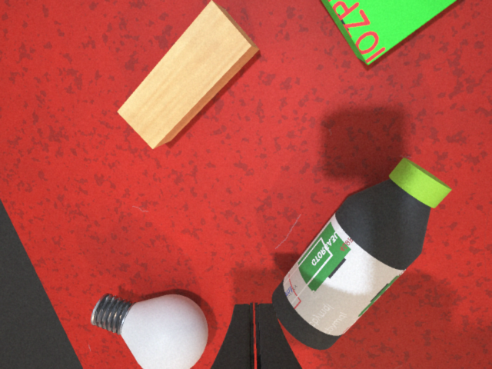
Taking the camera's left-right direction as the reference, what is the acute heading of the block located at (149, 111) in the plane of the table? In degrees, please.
43 degrees.
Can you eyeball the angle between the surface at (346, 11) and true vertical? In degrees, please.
76 degrees.
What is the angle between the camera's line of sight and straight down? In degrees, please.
21 degrees.
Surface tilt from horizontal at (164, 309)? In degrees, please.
78 degrees.
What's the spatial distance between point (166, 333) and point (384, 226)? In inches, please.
6.4 in.
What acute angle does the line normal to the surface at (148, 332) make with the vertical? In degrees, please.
43 degrees.
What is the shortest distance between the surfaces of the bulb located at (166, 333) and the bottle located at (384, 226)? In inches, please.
2.4 in.
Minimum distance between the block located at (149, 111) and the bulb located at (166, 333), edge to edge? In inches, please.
4.6 in.
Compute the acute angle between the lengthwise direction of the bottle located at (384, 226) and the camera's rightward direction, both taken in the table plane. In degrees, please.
60 degrees.
